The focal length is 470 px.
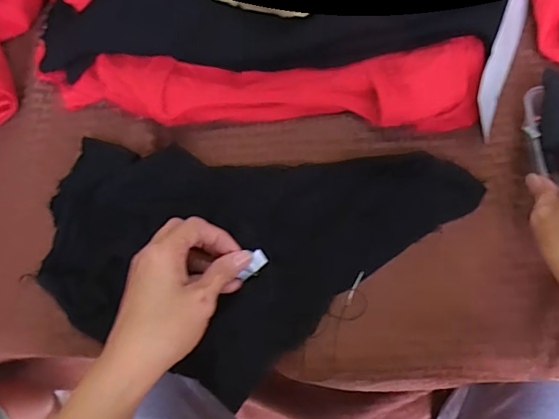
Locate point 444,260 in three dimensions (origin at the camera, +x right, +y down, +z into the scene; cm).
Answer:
(15.6, 4.9, 44.1)

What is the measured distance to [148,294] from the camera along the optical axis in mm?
316

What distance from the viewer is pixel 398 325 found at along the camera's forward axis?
16.53 inches

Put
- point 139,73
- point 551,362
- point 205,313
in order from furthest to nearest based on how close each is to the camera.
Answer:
point 139,73 > point 551,362 > point 205,313

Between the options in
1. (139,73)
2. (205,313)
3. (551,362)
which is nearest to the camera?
(205,313)

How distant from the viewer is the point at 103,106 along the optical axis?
20.53 inches

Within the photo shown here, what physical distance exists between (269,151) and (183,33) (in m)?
0.149

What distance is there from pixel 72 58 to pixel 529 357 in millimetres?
527

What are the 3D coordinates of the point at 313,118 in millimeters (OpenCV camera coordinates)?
(38, -100, 512)

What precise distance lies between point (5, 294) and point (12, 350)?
0.052 m

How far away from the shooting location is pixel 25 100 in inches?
20.80

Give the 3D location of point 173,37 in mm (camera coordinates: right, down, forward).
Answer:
(-109, -178, 480)

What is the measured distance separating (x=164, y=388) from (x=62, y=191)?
247 mm

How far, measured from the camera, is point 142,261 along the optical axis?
330 millimetres

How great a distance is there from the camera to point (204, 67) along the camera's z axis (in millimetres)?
495

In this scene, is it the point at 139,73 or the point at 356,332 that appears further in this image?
the point at 139,73

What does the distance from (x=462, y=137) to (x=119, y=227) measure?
360mm

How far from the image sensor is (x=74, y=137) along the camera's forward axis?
0.505 metres

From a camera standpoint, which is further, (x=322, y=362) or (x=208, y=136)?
(x=208, y=136)

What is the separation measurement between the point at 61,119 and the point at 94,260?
191 millimetres

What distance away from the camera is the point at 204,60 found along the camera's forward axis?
0.492 metres

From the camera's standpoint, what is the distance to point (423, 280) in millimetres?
434

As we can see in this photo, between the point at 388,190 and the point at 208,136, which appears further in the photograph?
the point at 208,136
